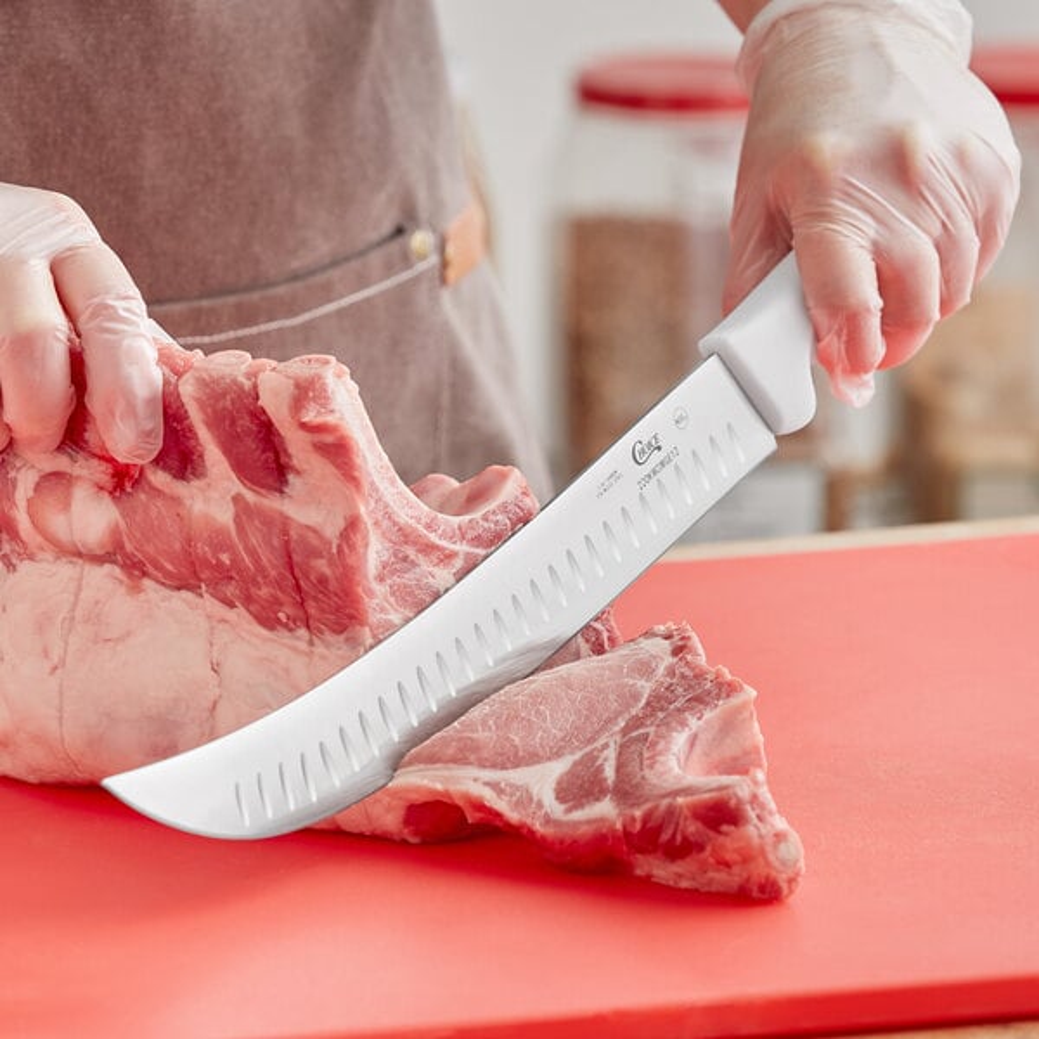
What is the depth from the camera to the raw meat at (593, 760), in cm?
108.6
